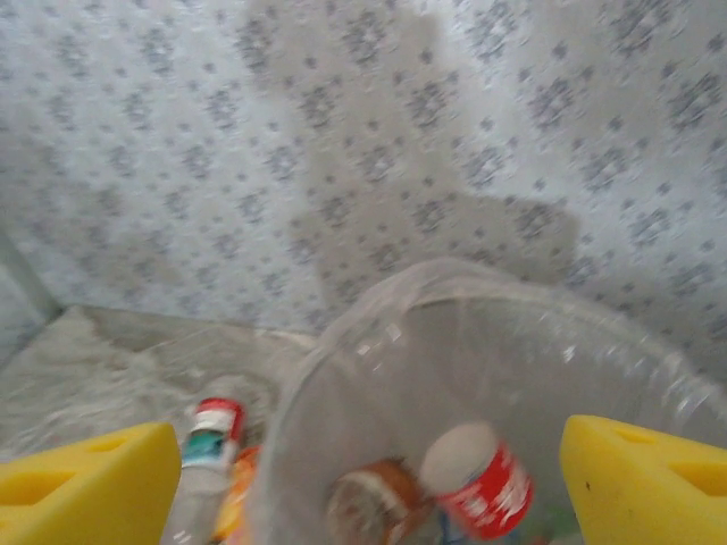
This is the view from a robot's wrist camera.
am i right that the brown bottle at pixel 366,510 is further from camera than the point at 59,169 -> No.
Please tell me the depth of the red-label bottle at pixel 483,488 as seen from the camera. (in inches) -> Around 11.2 inches.
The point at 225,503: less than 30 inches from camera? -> Yes.
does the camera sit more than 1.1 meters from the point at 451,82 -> No.
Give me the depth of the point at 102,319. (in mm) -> Around 789 millimeters.
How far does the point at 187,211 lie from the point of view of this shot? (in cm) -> Around 61.2 centimeters.
